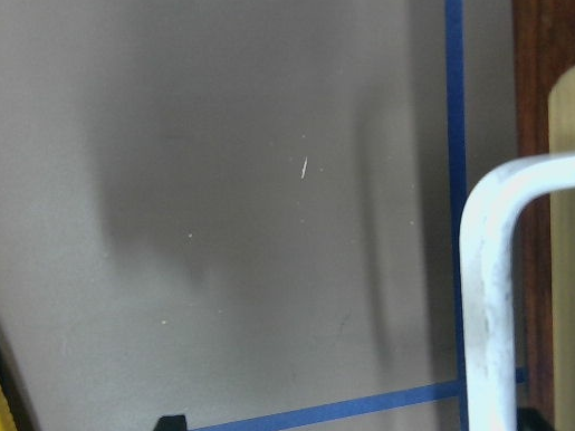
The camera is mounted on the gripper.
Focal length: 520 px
The estimated depth of the spot at pixel [489, 377] from the camera is 14 cm.
The camera's distance to the spot at pixel [300, 287] comes out to 27 cm.
The depth of the spot at pixel [457, 247] is 29 cm.
Relative to the camera, the spot at pixel [286, 206] sits at a depth of 26 cm.
